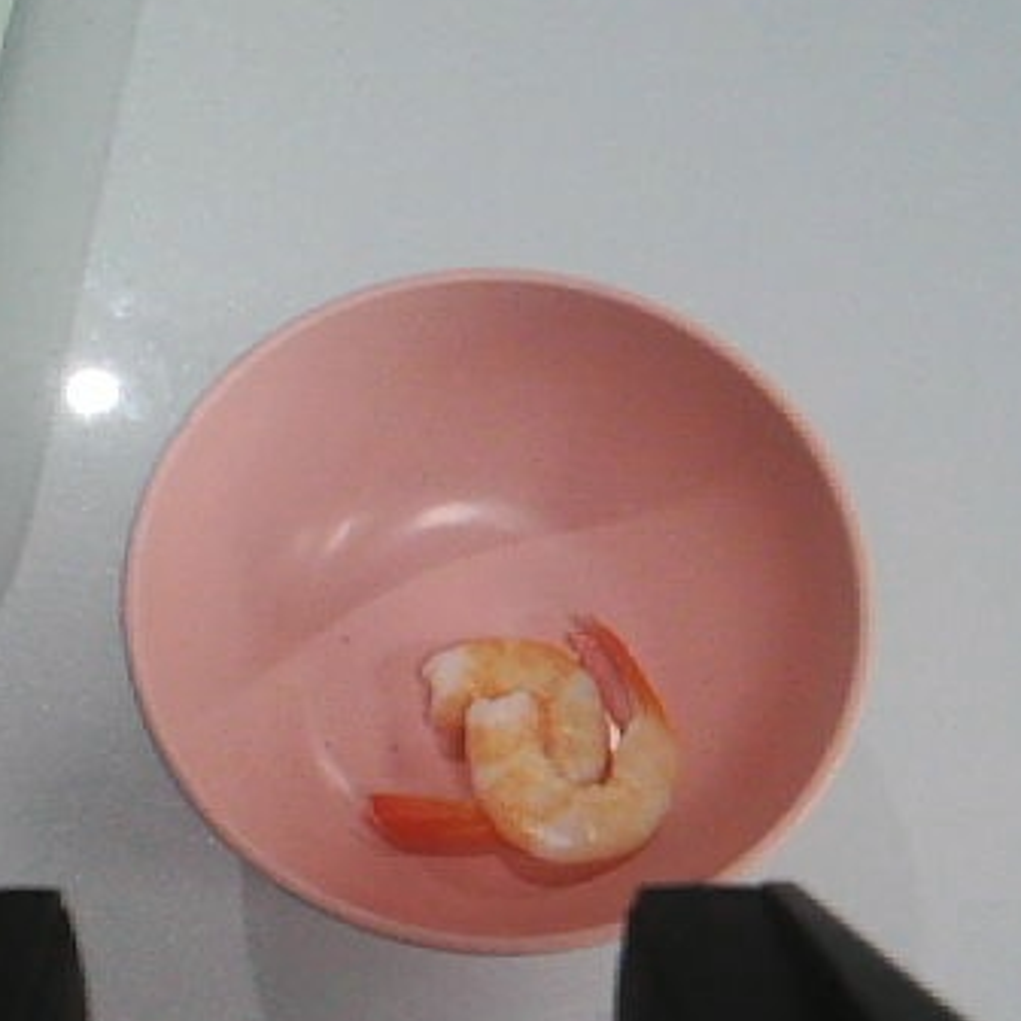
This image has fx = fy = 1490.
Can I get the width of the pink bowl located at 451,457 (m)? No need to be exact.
0.13 meters or so.
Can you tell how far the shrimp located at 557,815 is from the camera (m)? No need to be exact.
I'd estimate 0.29 meters.
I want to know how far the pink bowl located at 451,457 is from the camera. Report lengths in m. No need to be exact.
I'd say 0.32 meters.
